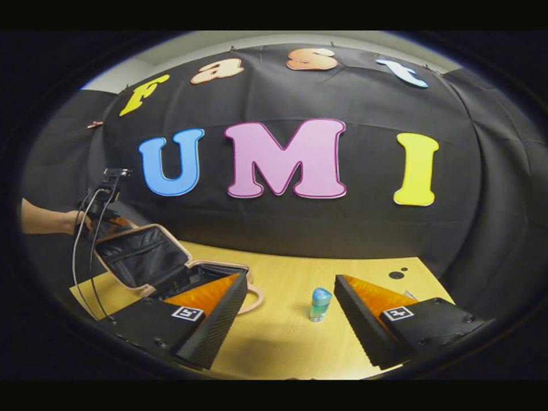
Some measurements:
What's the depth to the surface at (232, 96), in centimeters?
52.7 centimeters.
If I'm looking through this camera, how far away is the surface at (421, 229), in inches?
19.0 inches.
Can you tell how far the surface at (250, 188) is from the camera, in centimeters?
57.5 centimeters.
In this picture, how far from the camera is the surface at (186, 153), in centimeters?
58.9 centimeters.
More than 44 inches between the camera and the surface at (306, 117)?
Nope.
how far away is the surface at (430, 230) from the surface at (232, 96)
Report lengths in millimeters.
908 millimeters.
